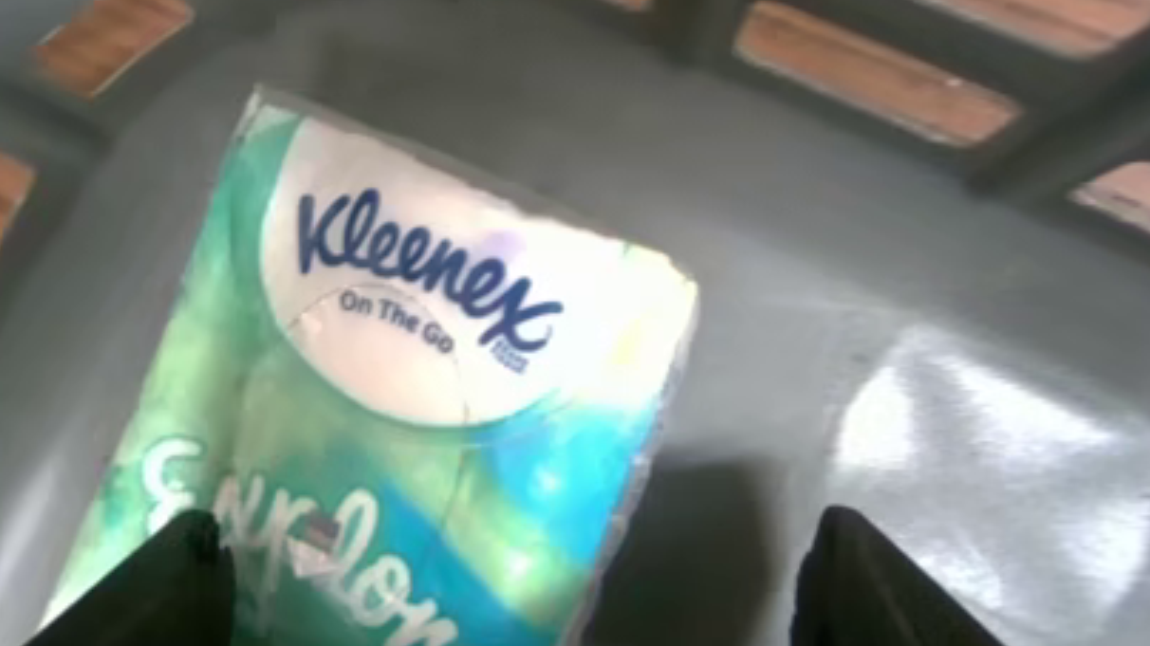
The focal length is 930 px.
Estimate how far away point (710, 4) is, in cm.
9.0
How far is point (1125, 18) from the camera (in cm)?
12.6
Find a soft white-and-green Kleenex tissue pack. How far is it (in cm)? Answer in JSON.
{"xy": [422, 354], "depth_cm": 8.1}
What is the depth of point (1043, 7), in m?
0.128
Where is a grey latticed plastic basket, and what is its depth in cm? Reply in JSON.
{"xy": [1011, 149], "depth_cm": 8.9}
